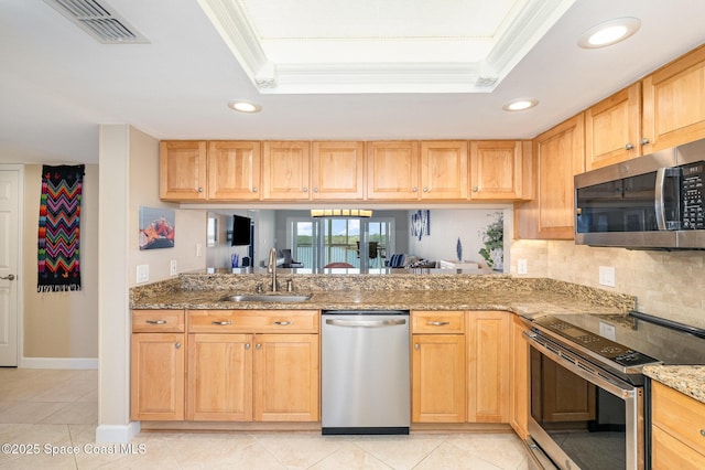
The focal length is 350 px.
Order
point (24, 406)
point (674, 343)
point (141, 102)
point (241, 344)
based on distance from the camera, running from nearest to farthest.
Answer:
1. point (674, 343)
2. point (141, 102)
3. point (241, 344)
4. point (24, 406)

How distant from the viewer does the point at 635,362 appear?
51.6 inches

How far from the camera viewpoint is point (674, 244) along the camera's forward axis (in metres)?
1.32

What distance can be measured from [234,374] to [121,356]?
759 mm

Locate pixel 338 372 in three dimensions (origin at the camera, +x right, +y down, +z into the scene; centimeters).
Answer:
(-9, 90, 231)

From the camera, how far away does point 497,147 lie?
8.71 feet

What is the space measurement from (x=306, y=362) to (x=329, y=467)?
2.00ft

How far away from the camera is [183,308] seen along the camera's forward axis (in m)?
2.35

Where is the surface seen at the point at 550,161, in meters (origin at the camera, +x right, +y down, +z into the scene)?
(1.36, -0.50, 2.41)

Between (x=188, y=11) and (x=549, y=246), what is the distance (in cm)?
281

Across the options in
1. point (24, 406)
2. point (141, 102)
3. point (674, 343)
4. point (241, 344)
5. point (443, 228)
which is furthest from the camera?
point (443, 228)

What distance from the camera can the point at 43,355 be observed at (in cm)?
365

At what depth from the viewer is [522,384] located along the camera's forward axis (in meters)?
2.22

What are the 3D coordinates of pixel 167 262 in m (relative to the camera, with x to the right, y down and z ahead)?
(-1.46, 0.21, 2.77)

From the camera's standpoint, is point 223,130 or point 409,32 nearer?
point 409,32

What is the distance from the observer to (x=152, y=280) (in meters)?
2.58

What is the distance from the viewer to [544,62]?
152cm

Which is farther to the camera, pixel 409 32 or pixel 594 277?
pixel 594 277

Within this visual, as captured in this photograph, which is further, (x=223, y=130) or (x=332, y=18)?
(x=223, y=130)

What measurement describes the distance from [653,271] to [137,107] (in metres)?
3.07

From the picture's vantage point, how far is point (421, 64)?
5.74ft

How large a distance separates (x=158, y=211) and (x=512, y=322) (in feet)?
8.64

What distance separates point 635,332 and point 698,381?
1.94 ft
